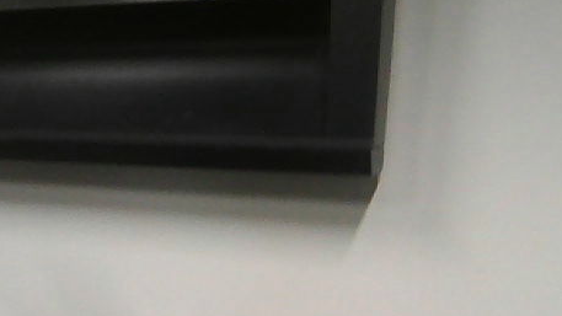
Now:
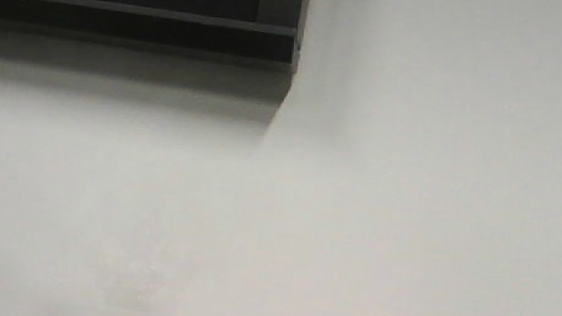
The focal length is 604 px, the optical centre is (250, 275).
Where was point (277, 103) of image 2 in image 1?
[365, 201]
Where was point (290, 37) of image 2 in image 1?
[365, 149]
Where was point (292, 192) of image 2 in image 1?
[392, 297]
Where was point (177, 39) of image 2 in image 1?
[242, 162]
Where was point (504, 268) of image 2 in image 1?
out of view
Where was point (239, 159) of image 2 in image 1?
[328, 265]
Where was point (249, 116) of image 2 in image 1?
[334, 218]
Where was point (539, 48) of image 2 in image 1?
out of view
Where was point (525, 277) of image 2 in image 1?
out of view
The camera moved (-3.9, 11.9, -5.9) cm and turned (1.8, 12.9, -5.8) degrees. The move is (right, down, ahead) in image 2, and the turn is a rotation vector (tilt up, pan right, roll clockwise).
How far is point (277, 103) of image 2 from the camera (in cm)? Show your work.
Match in image 1: (365, 201)
Lens distortion: small
With the camera's turn undone = (365, 201) rotated by (-1.8, -12.9, 5.8) degrees = (233, 226)
Parallax in y = 226 − 103 = 123 px
Pixels from centre = 226 − 275 = -49 px
Depth = (focal length × move down − pixels from centre × move ahead) / parallax = (604 × 11.9 − (-49) × (-5.9)) / 123 = (7187.6 − 289.1) / 123 = 6898.5 / 123 = 56.1 cm
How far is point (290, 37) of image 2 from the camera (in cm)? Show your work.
Match in image 1: (365, 149)
Lens distortion: small
With the camera's turn undone = (365, 149) rotated by (-1.8, -12.9, 5.8) degrees = (238, 176)
Parallax in y = 176 − 37 = 139 px
Pixels from centre = 176 − 275 = -99 px
Depth = (focal length × move down − pixels from centre × move ahead) / parallax = (604 × 11.9 − (-99) × (-5.9)) / 139 = (7187.6 − 584.1) / 139 = 6603.5 / 139 = 47.5 cm
